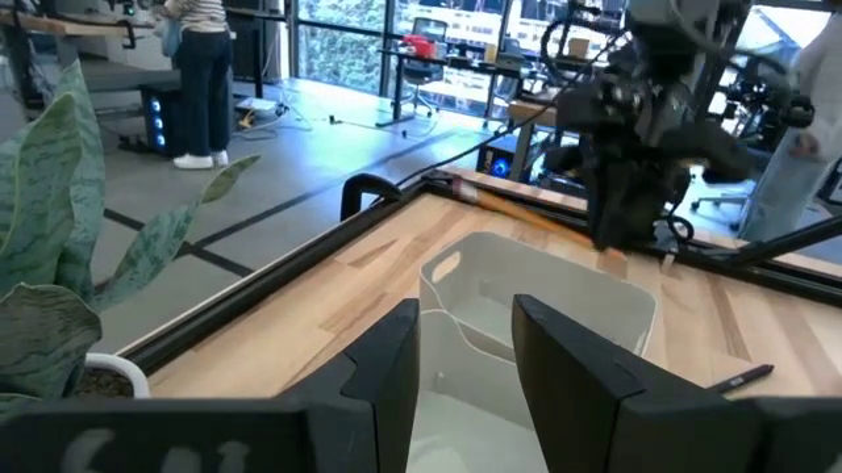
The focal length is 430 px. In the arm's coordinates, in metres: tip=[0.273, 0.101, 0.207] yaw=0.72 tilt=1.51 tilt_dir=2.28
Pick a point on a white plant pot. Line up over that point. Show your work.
White plant pot: at (98, 360)
Going straight down, the gripper lands: below the picture
Error right in the picture: about -0.191 m
Error up in the picture: about 0.111 m
Picture right, in the arm's axes = (cos(yaw), sin(yaw)) = (cos(0.72), sin(0.72)) = (0.752, 0.659)
Picture up, in the arm's axes = (-sin(yaw), cos(yaw)) = (-0.659, 0.752)
Move = error right * picture right + error up * picture up = -0.191 * (0.752, 0.659) + 0.111 * (-0.659, 0.752) = (-0.217, -0.042) m
New position = tip + move = (0.273, 0.101) + (-0.217, -0.042) = (0.056, 0.059) m
Length of the move = sqrt((-0.217)^2 + (-0.042)^2) = 0.221 m
Lined up to begin with (within 0.02 m)? 0.221 >= 0.02, so no
